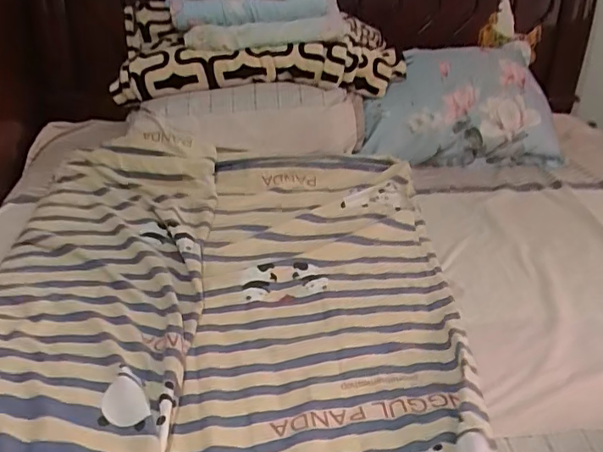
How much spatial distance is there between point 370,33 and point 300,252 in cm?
69.5

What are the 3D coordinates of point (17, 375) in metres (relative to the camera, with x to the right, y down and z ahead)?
(-0.427, 0.225, 0.797)

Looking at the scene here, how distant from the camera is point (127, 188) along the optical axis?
125.2cm

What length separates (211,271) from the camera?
101.9 centimetres

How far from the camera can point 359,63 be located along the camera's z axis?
4.281 feet

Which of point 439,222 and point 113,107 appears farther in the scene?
point 113,107

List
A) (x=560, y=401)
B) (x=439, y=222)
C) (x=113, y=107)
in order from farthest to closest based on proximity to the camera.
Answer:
1. (x=113, y=107)
2. (x=439, y=222)
3. (x=560, y=401)

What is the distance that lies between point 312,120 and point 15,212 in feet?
2.405

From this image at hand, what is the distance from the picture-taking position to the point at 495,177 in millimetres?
1431

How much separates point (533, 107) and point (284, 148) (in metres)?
0.644

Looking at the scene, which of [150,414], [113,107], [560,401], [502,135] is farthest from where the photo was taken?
[113,107]

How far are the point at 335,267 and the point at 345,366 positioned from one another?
0.791ft

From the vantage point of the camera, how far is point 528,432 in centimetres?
79.4

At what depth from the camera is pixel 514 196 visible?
4.202ft

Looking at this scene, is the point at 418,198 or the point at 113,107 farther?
the point at 113,107

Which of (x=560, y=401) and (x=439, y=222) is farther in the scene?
(x=439, y=222)

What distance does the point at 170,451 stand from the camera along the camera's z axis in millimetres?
727

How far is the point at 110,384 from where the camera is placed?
783 millimetres

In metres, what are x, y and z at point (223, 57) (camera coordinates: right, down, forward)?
(-0.189, -0.406, 1.281)

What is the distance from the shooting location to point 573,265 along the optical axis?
1065 millimetres

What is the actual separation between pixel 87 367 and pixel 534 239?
0.910 meters

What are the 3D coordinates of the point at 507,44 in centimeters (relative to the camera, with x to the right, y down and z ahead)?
(61.5, -54.2, 158.2)

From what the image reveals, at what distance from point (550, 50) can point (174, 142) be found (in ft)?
3.981
